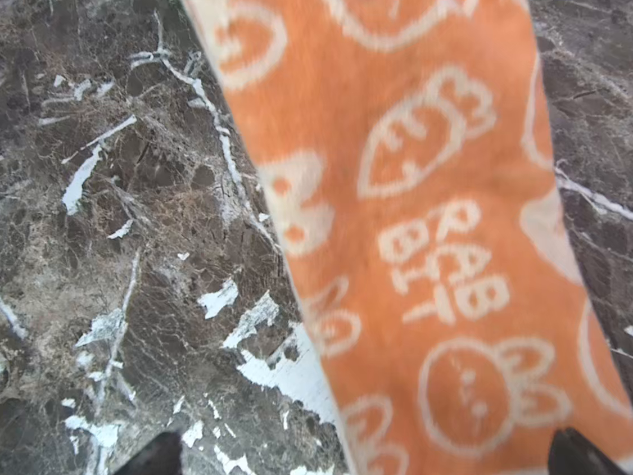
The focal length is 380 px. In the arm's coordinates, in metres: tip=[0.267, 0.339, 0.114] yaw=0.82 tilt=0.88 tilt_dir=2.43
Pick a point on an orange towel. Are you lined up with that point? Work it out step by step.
Orange towel: at (384, 93)
Going straight down, the gripper lands at: (372, 430)
Gap right in the picture ≈ 0.009 m
Gap up in the picture ≈ 0.105 m
Picture right, in the arm's axes = (cos(yaw), sin(yaw)) = (cos(0.82), sin(0.82)) = (0.682, 0.731)
Picture up, in the arm's axes = (-sin(yaw), cos(yaw)) = (-0.731, 0.682)
Move = gap right · picture right + gap up · picture up = 0.009 · (0.682, 0.731) + 0.105 · (-0.731, 0.682) = (-0.071, 0.078) m
Target = tip + move = (0.267, 0.339) + (-0.071, 0.078) = (0.196, 0.417) m
Length of the move = √((-0.071)² + 0.078²) = 0.105 m
Lined up (within 0.02 m)? 0.105 ≥ 0.02, so no
